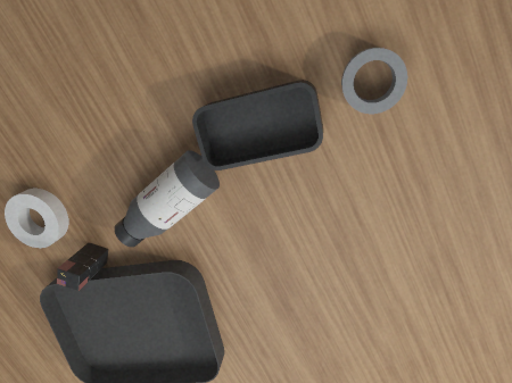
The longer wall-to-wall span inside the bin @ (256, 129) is 10 centimetres.
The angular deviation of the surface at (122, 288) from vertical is 90 deg.
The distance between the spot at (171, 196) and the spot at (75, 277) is 13 centimetres.
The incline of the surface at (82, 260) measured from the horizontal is 90 deg.
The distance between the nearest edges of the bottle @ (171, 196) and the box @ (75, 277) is 5 centimetres.
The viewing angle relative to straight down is 21 deg.
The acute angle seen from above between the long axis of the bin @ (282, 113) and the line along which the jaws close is 16 deg.
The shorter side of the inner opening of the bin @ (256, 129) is 5 centimetres.
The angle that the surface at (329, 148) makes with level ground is 0 deg.
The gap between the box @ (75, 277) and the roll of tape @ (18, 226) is 3 centimetres.
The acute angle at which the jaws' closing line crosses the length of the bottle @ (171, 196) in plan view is 43 deg.
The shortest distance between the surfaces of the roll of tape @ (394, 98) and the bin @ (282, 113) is 2 centimetres.
